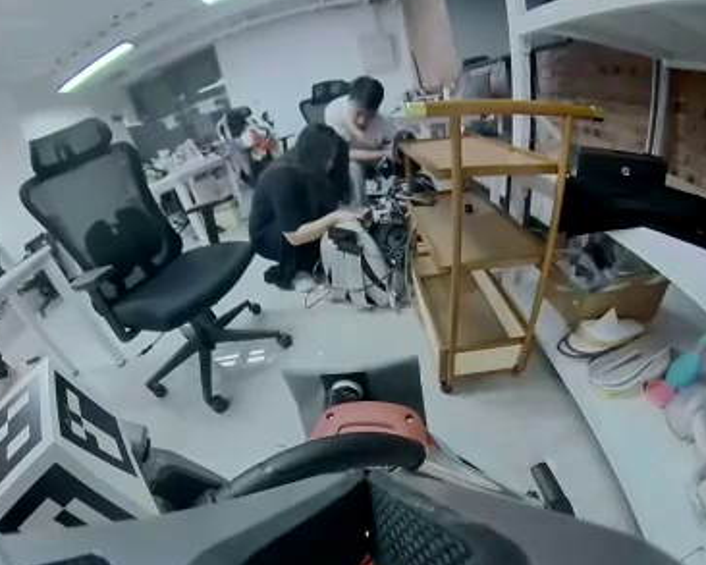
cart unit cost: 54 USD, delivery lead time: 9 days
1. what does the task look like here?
Two people seem to be handling or sorting equipment and cables around a pale bag on the floor.
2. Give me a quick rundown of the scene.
It's a cluttered indoor workspace with a glossy pale floor, seen through a wide-angle camera. A black mesh office chair is on the left, a tiered wooden cart is right of centre, and a white shelving unit runs along the right side. A cube with black-and-white markers sits at the lower left, and there are people further back.
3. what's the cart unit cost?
The cart unit cost is 54 USD.
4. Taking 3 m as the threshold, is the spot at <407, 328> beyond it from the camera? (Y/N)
N
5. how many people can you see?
Two people are visible.
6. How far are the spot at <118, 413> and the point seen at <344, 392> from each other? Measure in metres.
About 1.269 m apart.
